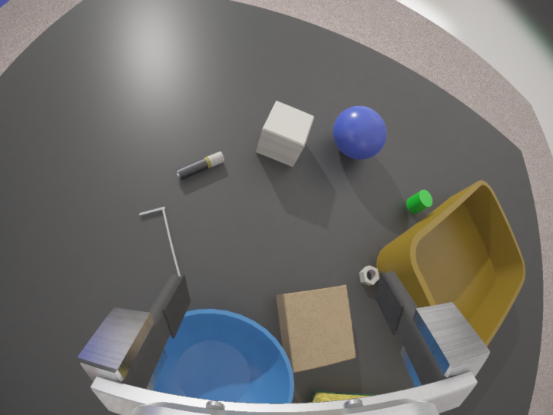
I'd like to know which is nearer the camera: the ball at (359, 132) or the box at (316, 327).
It's the box.
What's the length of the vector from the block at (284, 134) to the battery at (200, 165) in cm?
Approximately 8.0 cm.
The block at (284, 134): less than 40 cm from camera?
Yes
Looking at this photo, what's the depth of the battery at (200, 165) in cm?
Roughly 22.7 cm from the viewpoint.
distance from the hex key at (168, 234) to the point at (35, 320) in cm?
Just about 15.8 cm.
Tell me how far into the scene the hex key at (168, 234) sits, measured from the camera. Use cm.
Roughly 20.7 cm from the viewpoint.
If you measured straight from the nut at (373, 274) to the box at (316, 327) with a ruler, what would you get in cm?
Just about 8.4 cm.
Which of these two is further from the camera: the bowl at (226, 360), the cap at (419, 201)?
I think the cap.
